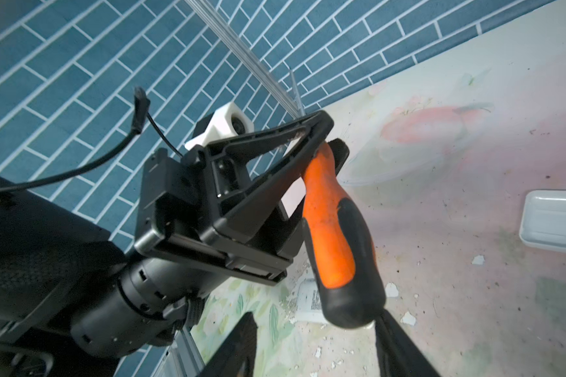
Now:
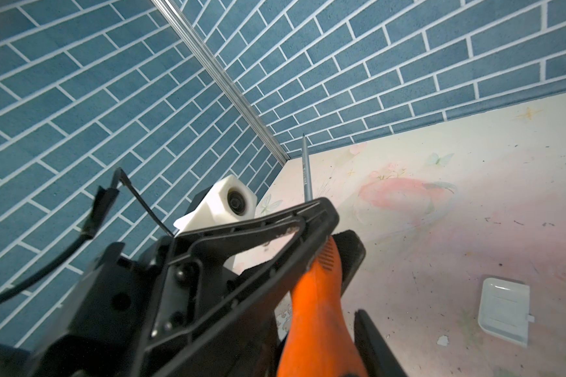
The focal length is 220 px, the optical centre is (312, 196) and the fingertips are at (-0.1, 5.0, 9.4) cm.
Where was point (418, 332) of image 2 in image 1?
[451, 255]
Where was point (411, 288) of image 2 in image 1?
[442, 216]
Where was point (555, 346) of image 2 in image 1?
out of view
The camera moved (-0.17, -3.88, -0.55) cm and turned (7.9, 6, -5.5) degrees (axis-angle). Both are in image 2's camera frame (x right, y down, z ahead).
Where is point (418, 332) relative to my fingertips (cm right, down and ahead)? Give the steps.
Match in image 1: (451, 255)
Lens distortion: small, but non-square pixels can throw off triangulation
Depth ≈ 25.9 cm
Right of the camera ≈ 12.6 cm
Down from the camera ≈ 14.9 cm
Offset = (right, down, depth) - fingertips = (12.6, 14.9, 25.9) - (-0.1, 5.0, 9.4) = (12.7, 9.9, 16.5) cm
Between the fingers? no
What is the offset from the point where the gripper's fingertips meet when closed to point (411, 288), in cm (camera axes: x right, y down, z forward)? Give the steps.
Match in image 1: (442, 216)
Lens distortion: small, but non-square pixels can throw off triangulation
Depth ≈ 29.4 cm
Right of the camera ≈ 13.2 cm
Down from the camera ≈ 11.6 cm
Offset = (right, down, depth) - fingertips = (13.2, 11.6, 29.4) - (-0.1, 5.0, 9.4) = (13.3, 6.6, 20.0) cm
Between the fingers? no
